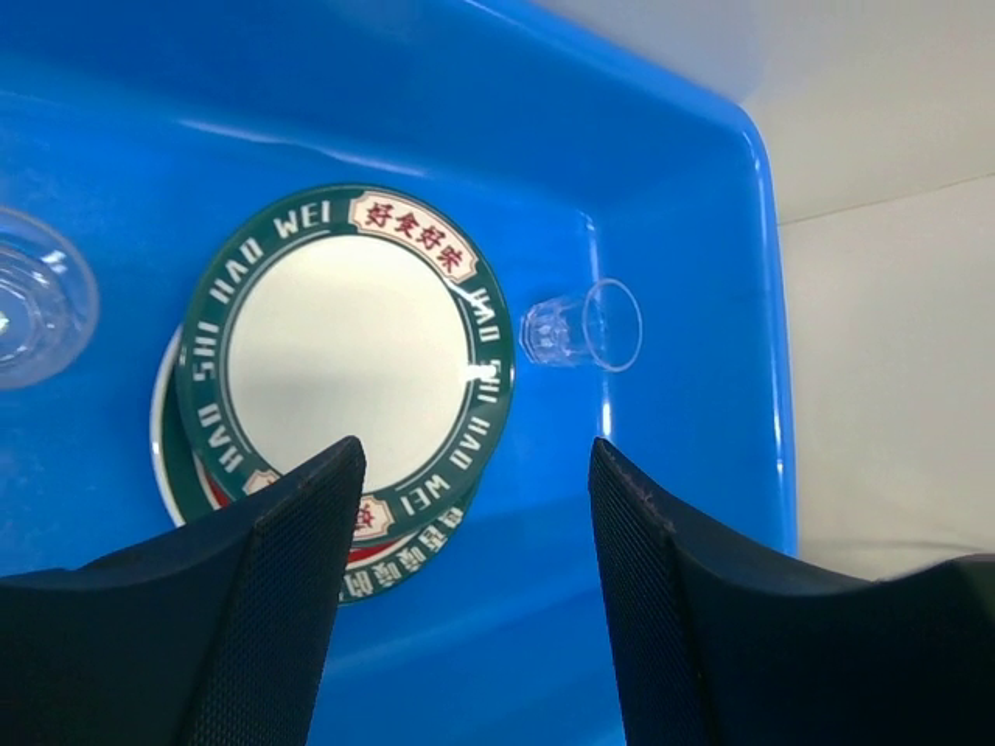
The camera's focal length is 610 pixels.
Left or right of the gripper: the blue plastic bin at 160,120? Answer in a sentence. With respect to the fingers, the blue plastic bin at 160,120 is located on the left.
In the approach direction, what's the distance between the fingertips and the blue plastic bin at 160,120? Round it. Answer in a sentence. The blue plastic bin at 160,120 lies ahead of the gripper tips, along the gripper axis, by 21 cm.
